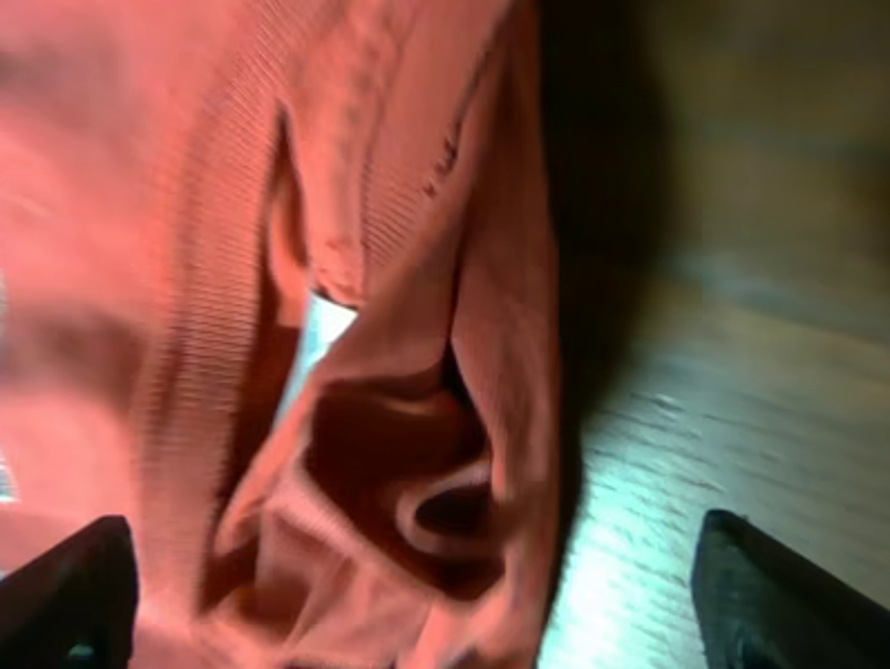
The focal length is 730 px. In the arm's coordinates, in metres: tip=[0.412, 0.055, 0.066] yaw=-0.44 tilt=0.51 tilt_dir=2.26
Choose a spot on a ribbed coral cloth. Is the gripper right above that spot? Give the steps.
Ribbed coral cloth: pixel (209, 135)
Spot straight below the gripper: (535, 433)
Offset right in the picture ≈ -0.052 m
Offset up in the picture ≈ 0.056 m
Picture right, in the arm's axes = (cos(yaw), sin(yaw)) = (cos(-0.44), sin(-0.44)) = (0.905, -0.426)
Picture up, in the arm's axes = (-sin(yaw), cos(yaw)) = (0.426, 0.905)
Move = offset right × picture right + offset up × picture up = -0.052 × (0.905, -0.426) + 0.056 × (0.426, 0.905) = (-0.023, 0.073) m
New position = tip + move = (0.412, 0.055) + (-0.023, 0.073) = (0.389, 0.128) m
Distance to move = √((-0.023)² + 0.073²) = 0.077 m
Lined up (within 0.02 m)? 0.077 ≥ 0.02, so no
